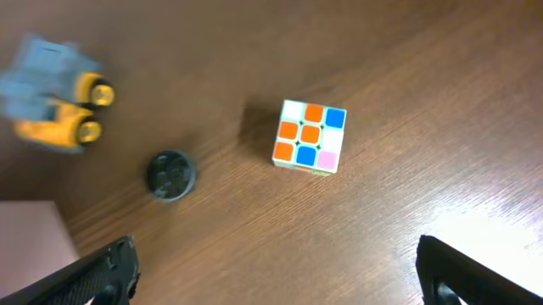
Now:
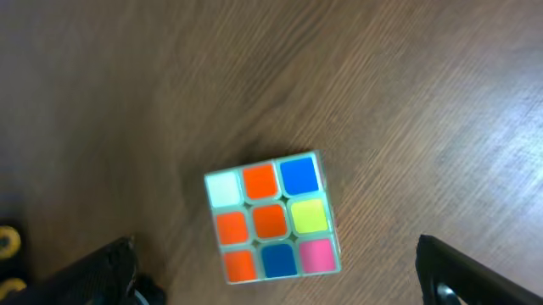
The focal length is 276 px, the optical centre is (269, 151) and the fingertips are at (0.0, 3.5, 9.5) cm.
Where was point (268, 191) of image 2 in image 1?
[316, 119]
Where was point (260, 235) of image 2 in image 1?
[302, 139]
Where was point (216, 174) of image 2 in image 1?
[292, 101]
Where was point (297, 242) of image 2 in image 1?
[320, 150]
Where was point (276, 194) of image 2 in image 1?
[319, 122]
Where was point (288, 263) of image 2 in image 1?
[310, 159]
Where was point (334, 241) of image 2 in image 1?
[339, 156]
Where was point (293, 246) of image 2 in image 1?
[316, 151]
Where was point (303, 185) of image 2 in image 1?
[335, 123]
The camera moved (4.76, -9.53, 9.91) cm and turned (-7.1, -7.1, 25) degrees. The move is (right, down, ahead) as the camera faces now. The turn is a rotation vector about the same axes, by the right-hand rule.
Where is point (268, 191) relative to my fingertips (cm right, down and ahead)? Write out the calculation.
Same point in image 1: (316, 119)
Lens distortion: small
Corrected for the turn = (316, 119) rotated by (7.1, 7.1, -25) degrees = (326, 58)
Parallax in y = 58 - 191 = -133 px
Pixels from centre = 58 - 151 = -93 px
Depth = (focal length × move down - pixels from centre × move ahead) / parallax = (276 × (-9.53) - (-93) × 9.91) / (-133) = (-2630.28 - (-921.63)) / (-133) = -1708.65 / (-133) = 12.8 cm
Right of the camera = (x - centre x) × depth / focal length = (268 - 269) × 12.8 / 276 = 0.0 cm
Down from the camera = (y - centre y) × depth / focal length = (191 - 151) × 12.8 / 276 = 1.9 cm
Offset = (right, down, depth) - fingertips = (0.0, 1.9, 12.8) - (0.0, 3.5, 9.5) = (0.0, -1.6, 3.3) cm
Between the fingers? no
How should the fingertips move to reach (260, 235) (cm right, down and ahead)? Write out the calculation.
Same point in image 1: (302, 139)
Lens distortion: small
Corrected for the turn = (302, 139) rotated by (7.1, 7.1, -25) degrees = (321, 84)
Parallax in y = 84 - 235 = -151 px
Pixels from centre = 84 - 151 = -67 px
Depth = (focal length × move down - pixels from centre × move ahead) / parallax = (276 × (-9.53) - (-67) × 9.91) / (-151) = (-2630.28 - (-663.97)) / (-151) = -1966.31 / (-151) = 13.0 cm
Right of the camera = (x - centre x) × depth / focal length = (260 - 269) × 13.0 / 276 = -0.4 cm
Down from the camera = (y - centre y) × depth / focal length = (235 - 151) × 13.0 / 276 = 4.0 cm
Offset = (right, down, depth) - fingertips = (-0.4, 4.0, 13.0) - (0.0, 3.5, 9.5) = (-0.4, 0.5, 3.5) cm
Between the fingers? no
